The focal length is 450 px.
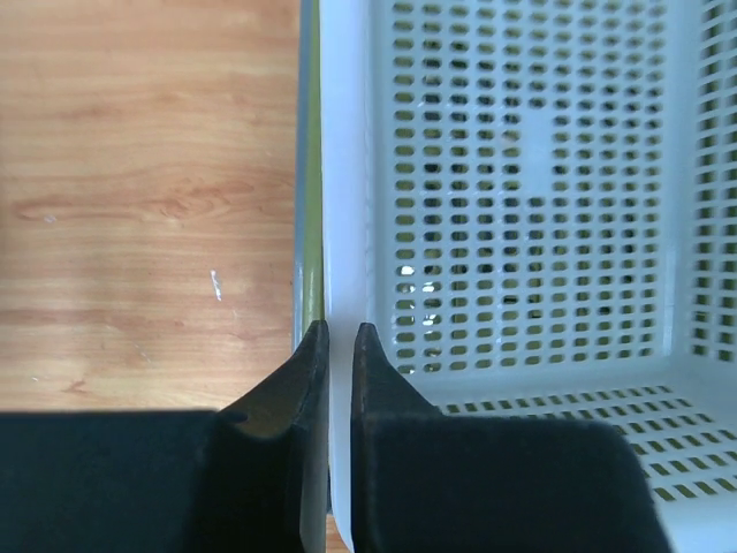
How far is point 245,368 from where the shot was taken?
0.390 metres

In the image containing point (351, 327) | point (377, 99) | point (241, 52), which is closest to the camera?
point (351, 327)

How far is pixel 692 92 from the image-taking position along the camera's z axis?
268 mm

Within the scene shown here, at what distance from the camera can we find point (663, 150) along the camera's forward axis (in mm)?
281

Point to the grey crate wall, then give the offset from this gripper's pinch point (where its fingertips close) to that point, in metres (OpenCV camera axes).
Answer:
(347, 184), offset (0.000, -0.049, 0.001)

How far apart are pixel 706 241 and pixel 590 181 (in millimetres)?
77

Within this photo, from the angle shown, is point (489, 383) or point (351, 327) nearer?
point (351, 327)

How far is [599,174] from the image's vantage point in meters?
0.279

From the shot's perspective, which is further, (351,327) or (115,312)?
(115,312)

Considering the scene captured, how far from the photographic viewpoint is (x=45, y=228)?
0.387 m

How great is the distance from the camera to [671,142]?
280 millimetres

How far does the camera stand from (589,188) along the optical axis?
28.1 centimetres

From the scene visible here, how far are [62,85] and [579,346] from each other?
1.495 feet

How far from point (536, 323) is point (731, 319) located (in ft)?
0.367

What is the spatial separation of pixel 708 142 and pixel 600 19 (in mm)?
99

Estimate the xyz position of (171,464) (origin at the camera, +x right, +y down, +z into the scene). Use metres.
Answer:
(-0.014, 0.014, 0.032)

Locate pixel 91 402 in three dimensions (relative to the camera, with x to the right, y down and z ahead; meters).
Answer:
(-0.244, 0.115, 0.396)

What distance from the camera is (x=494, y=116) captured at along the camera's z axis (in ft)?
0.879
